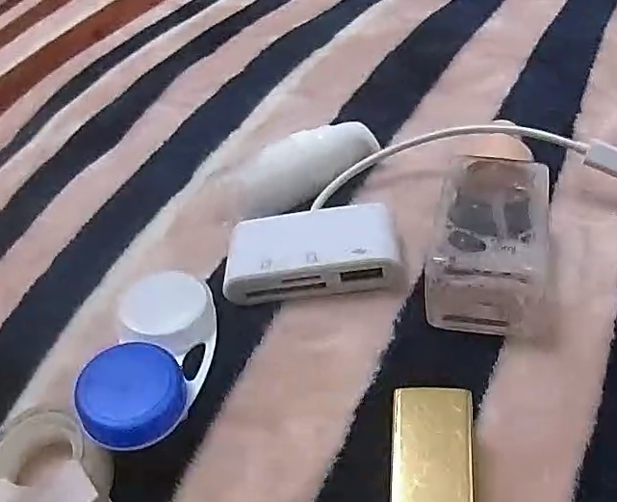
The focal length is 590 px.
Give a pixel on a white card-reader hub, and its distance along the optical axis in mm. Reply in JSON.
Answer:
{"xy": [314, 253], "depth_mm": 177}

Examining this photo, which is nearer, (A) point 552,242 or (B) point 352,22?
(A) point 552,242

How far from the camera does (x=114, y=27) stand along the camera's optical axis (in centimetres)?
43.4

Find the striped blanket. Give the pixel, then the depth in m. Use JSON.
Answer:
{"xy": [278, 68], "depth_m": 0.301}

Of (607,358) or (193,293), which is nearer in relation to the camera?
(607,358)

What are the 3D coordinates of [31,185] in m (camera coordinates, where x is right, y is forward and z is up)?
(-0.138, 0.274, 0.040)

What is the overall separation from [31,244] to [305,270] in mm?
135

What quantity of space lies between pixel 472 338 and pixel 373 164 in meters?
0.09

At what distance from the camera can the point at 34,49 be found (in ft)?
1.47

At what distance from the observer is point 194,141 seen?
263 millimetres

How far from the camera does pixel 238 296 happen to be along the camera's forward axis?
7.15 inches

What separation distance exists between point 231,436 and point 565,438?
0.283 feet

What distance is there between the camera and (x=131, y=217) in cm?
23.2

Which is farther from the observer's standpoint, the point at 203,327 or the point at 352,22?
the point at 352,22

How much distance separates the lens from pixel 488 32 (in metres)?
0.30

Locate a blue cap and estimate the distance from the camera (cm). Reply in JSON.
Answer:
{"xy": [134, 393], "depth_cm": 14.7}

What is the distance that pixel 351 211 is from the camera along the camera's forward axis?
0.19 m

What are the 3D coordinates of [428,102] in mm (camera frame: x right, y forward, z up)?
(49, 252, 66)

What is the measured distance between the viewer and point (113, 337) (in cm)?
18.6

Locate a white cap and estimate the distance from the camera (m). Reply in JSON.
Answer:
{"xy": [165, 309], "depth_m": 0.172}

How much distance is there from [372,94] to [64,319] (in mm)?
160

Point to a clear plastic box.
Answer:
[492,247]

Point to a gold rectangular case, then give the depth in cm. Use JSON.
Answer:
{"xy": [432, 492], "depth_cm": 11.2}
